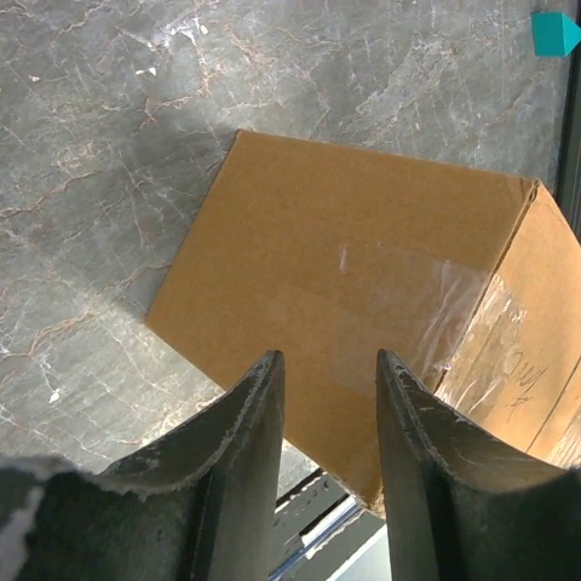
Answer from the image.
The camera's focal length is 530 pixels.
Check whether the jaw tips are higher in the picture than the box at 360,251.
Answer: no
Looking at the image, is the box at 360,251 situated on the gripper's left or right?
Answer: right
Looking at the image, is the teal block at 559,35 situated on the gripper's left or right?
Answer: right
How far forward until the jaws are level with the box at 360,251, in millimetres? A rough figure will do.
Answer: 50
